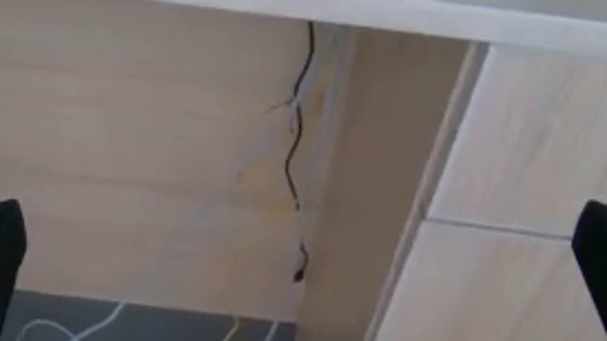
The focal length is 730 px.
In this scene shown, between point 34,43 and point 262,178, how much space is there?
366 mm

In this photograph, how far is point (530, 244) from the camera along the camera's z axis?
49.0 cm

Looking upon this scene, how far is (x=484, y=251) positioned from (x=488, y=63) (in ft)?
0.48

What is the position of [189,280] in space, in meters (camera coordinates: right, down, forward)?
(-0.199, 0.194, 1.289)

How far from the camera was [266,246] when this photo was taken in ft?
3.98

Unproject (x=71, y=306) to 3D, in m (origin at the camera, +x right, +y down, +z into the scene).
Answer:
(-0.422, 0.250, 1.327)

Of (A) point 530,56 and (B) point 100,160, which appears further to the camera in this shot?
(B) point 100,160

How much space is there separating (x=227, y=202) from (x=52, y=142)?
275 mm

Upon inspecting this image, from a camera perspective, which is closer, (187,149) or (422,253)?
(422,253)

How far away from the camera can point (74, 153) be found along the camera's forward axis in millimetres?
1103

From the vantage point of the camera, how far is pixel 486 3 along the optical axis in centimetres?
38.0

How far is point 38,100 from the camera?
104.1 cm

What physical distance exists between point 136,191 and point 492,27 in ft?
2.79

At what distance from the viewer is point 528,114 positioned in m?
0.42

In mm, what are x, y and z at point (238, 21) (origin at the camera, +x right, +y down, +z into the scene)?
(-81, -181, 945)

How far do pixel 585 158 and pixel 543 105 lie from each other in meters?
0.05

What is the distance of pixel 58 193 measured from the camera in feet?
3.81

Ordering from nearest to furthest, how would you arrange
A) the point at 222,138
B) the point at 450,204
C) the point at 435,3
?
the point at 435,3 < the point at 450,204 < the point at 222,138

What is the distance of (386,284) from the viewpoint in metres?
0.55

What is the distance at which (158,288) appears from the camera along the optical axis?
1311mm

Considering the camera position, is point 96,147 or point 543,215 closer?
point 543,215

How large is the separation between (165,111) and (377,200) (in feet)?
1.63

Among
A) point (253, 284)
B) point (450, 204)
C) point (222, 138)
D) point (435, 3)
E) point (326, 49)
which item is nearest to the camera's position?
point (435, 3)
